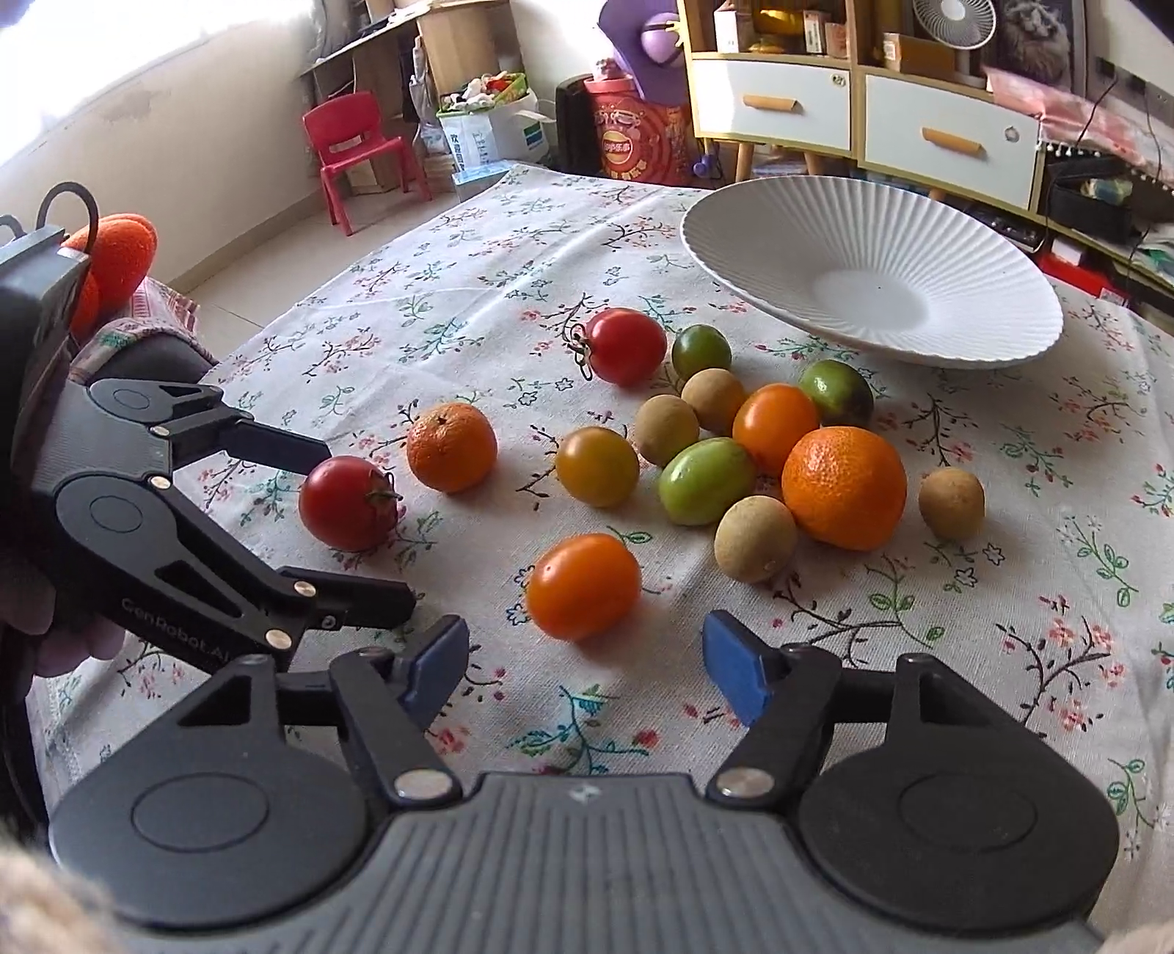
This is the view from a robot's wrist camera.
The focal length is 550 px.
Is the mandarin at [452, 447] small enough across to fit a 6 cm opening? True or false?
true
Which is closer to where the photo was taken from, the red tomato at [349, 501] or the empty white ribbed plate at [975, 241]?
the red tomato
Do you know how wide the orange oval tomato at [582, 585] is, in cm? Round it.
3 cm
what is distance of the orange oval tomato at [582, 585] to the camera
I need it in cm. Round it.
15 cm
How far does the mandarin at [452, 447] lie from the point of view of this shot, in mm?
203 mm
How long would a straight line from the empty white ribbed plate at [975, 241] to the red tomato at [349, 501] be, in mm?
362 mm
